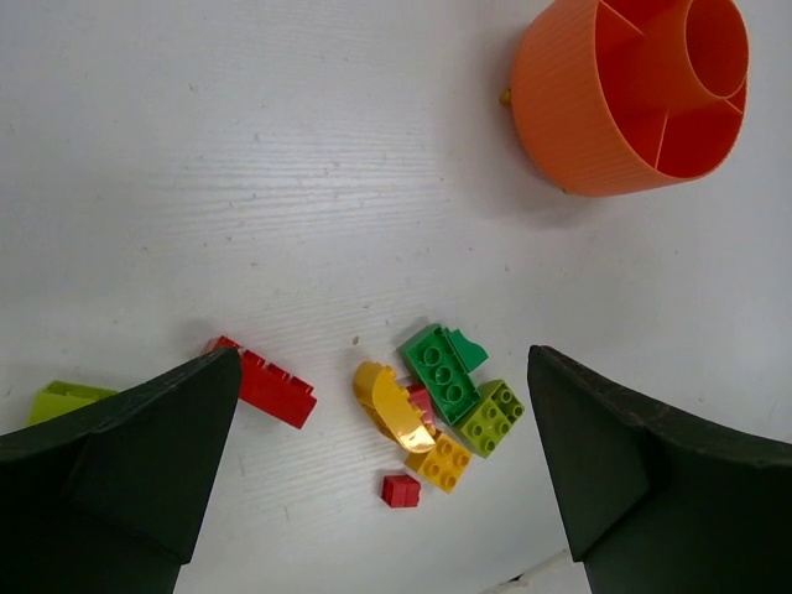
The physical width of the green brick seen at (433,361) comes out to 3.0 centimeters.
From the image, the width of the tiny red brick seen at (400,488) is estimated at 2.4 centimeters.
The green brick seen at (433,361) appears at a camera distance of 32.4 centimeters.
